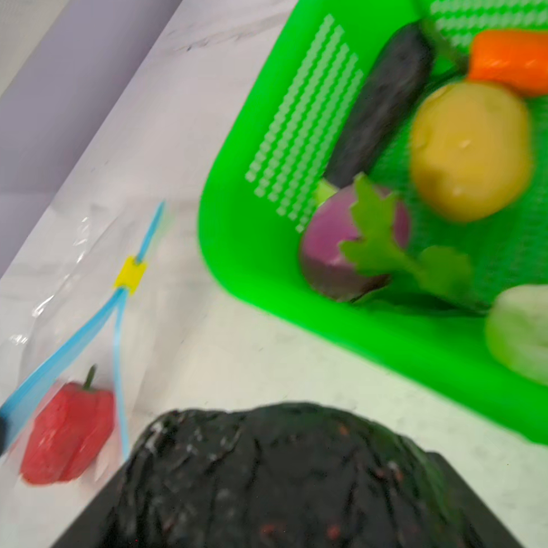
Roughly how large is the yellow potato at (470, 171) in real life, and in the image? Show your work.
Physical span: about 7.9 cm
Opposite edges: (469, 81), (472, 221)
Apparent span = sqrt((472 - 469)^2 + (221 - 81)^2) = 140 px
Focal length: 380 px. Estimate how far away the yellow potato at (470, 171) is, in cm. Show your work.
Distance from the camera = focal length * physical span / apparent span = 380 * 7.9 / 140 = 21.4 cm
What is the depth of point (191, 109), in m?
0.454
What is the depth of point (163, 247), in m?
0.385
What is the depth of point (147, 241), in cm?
39.9
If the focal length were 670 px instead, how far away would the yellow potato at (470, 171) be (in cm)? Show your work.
Distance from the camera = focal length * physical span / apparent span = 670 * 7.9 / 140 = 37.8 cm
